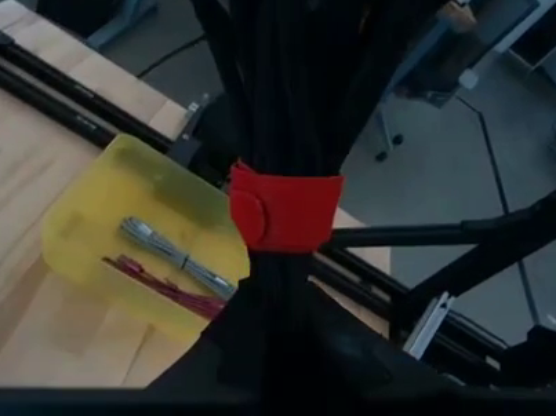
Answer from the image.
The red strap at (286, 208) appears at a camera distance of 8.7cm.
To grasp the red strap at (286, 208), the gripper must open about 2.1cm.
